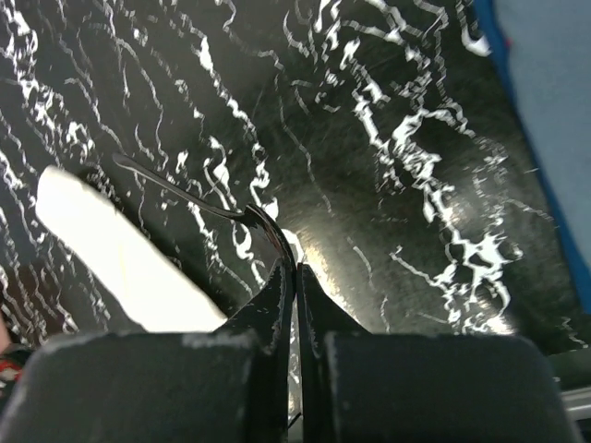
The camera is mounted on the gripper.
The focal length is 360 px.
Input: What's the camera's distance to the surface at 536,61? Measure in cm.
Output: 21.5 centimeters.
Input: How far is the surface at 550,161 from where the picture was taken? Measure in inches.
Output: 8.9 inches.
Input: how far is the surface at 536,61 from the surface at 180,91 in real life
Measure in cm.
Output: 29.3 centimeters.
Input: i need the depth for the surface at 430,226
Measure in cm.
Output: 29.1 centimeters.
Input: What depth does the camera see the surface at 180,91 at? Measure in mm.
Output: 350 millimeters.
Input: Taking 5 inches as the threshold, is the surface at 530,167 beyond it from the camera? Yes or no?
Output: Yes.
